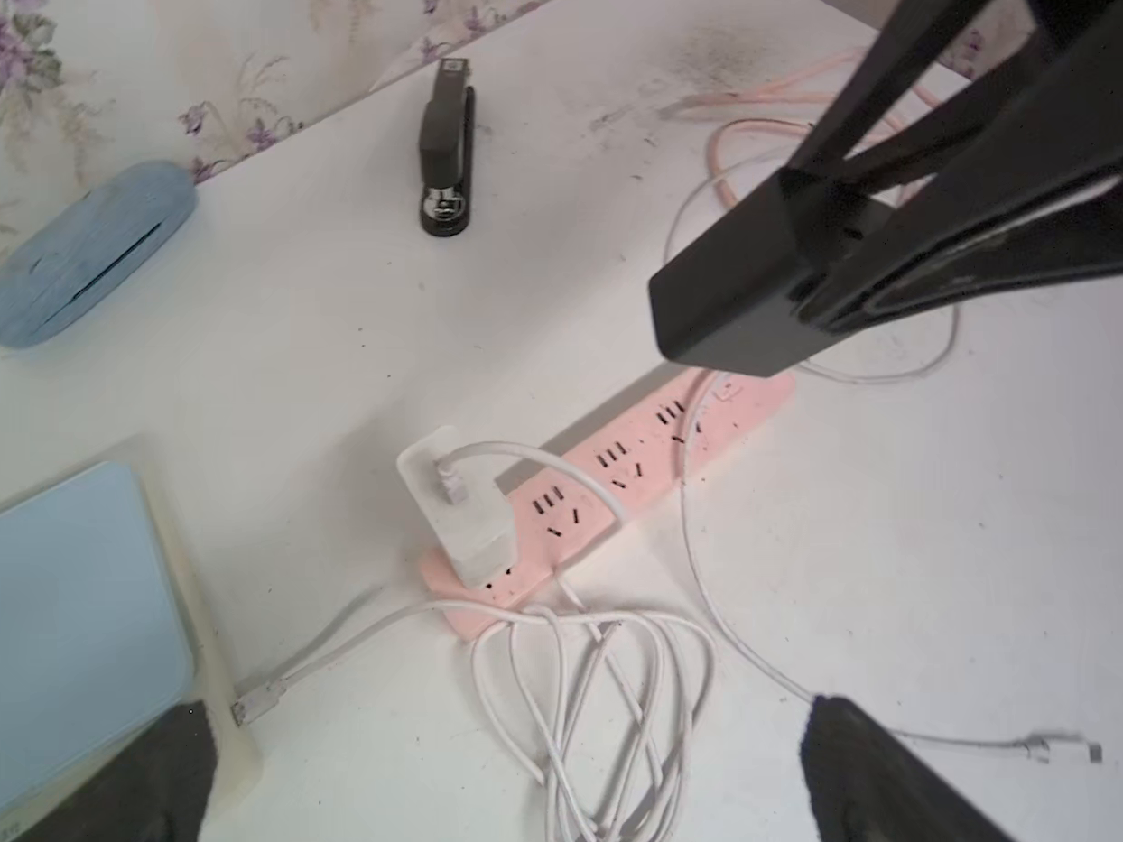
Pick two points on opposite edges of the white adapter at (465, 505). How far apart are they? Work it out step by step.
Real size: about 3.1 cm
Edges: (431, 525), (497, 487)
Size in pixels = sqrt((497 - 431)^2 + (525 - 487)^2) = 76 px
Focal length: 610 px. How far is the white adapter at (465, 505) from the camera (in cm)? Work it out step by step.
Depth = focal length * real size / size in pixels = 610 * 3.1 / 76 = 24.9 cm
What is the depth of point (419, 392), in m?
0.38
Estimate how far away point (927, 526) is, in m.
0.33
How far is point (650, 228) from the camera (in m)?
0.44
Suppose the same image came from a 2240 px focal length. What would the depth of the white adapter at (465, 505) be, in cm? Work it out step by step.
Depth = focal length * real size / size in pixels = 2240 * 3.1 / 76 = 91.4 cm
